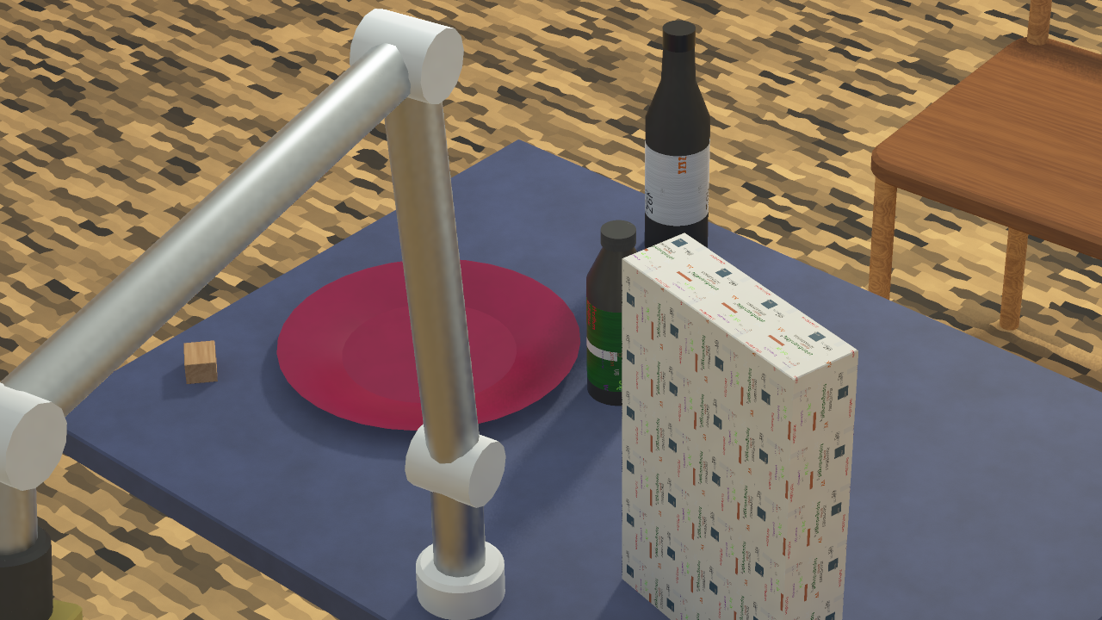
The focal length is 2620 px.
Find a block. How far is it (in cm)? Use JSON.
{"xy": [200, 362], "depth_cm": 229.8}
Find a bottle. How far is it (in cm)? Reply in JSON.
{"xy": [677, 145], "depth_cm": 238.9}
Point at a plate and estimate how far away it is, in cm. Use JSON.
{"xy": [373, 349], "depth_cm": 234.0}
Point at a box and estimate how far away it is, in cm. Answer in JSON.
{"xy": [731, 443], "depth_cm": 187.0}
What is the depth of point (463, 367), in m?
1.913
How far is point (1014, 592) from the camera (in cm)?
205.5
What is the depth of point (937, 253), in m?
3.924
